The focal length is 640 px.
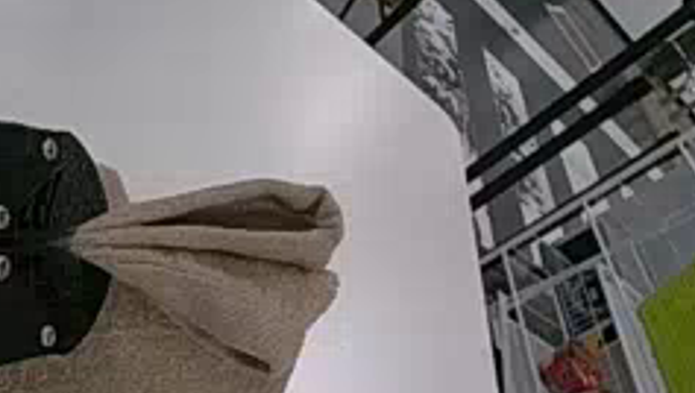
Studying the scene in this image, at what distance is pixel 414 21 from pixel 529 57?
6.763 ft

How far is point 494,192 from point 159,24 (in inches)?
83.15

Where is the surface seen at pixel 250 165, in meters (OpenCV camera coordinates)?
(-0.077, -0.024, 0.502)

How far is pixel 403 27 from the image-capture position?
366.4 cm

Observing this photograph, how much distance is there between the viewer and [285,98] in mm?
602

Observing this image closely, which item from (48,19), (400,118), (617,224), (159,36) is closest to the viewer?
(48,19)

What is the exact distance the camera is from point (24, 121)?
14.59 inches

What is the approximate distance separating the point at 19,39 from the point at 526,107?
444.8 centimetres

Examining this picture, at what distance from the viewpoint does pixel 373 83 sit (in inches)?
30.10

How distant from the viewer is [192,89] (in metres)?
0.51

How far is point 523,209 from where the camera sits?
11.357 feet

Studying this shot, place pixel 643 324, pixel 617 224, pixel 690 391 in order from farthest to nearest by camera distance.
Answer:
pixel 617 224 → pixel 643 324 → pixel 690 391

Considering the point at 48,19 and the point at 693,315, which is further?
the point at 693,315

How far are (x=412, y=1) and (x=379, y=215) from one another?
144.4cm

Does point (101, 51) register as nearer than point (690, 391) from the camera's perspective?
Yes

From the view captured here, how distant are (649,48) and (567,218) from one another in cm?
59.1

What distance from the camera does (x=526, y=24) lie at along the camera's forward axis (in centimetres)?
628.4

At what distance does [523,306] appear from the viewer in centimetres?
231.6

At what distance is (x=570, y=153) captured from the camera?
490.7 cm

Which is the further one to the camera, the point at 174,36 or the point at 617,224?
the point at 617,224

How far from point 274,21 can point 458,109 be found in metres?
2.95

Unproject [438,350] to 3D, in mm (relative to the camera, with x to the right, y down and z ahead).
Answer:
(77, 132, 539)

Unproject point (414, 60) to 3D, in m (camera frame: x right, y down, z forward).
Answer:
(0.357, -0.730, 3.497)
